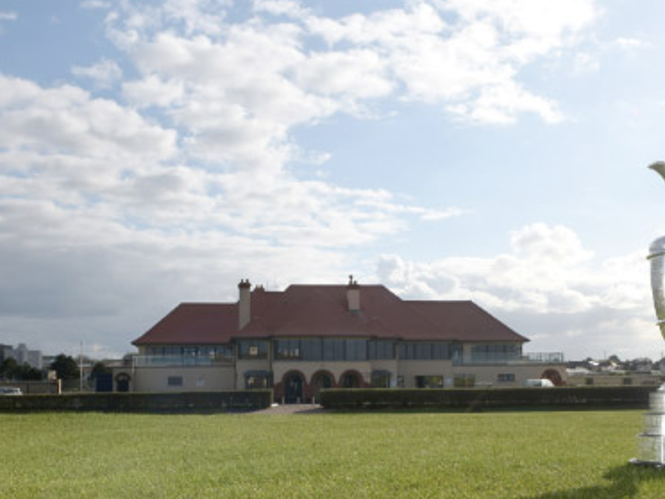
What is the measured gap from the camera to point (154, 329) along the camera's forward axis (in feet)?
184

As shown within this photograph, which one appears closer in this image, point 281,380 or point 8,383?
point 281,380

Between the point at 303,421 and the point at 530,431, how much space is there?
34.6ft

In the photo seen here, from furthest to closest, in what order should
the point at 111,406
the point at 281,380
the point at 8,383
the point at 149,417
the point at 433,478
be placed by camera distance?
the point at 8,383 → the point at 281,380 → the point at 111,406 → the point at 149,417 → the point at 433,478

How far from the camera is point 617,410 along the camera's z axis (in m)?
35.9

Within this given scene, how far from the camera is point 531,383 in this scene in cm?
5256

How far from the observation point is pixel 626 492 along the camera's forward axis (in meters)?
7.71

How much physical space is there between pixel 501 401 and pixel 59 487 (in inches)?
1218

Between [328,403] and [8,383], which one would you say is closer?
[328,403]

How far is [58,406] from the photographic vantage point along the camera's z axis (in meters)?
38.1

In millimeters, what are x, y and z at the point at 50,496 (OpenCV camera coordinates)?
(-3094, 2721, 9156)

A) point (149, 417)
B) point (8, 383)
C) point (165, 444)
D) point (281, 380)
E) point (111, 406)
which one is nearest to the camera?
point (165, 444)

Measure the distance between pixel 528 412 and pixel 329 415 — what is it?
334 inches

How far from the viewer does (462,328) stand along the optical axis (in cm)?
5765

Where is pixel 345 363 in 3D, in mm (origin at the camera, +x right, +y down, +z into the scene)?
(852, 7142, 51262)

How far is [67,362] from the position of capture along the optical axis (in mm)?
79327

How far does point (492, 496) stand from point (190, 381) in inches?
1874

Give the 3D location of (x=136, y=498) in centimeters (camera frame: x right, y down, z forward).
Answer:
(-205, 261, 869)

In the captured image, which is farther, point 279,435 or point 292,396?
point 292,396

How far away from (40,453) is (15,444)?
3.21 m

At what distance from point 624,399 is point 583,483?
109 ft

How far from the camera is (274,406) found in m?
41.6

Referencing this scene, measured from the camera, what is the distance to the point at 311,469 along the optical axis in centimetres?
1086
